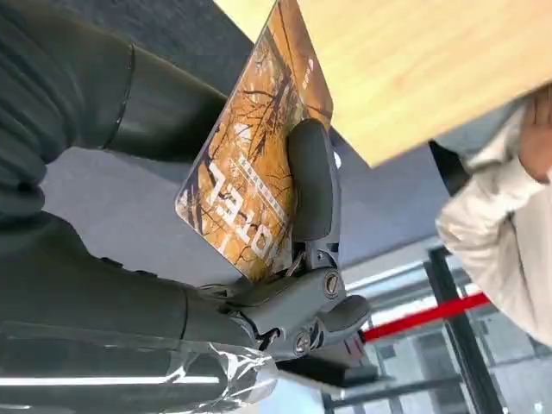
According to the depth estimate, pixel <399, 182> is 2.20 m from the camera.
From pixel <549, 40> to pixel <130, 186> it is 1.74 m.
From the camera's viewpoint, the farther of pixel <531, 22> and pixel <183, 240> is pixel <183, 240>.
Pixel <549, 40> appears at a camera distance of 0.41 m.
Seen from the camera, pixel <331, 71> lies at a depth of 0.40 m.
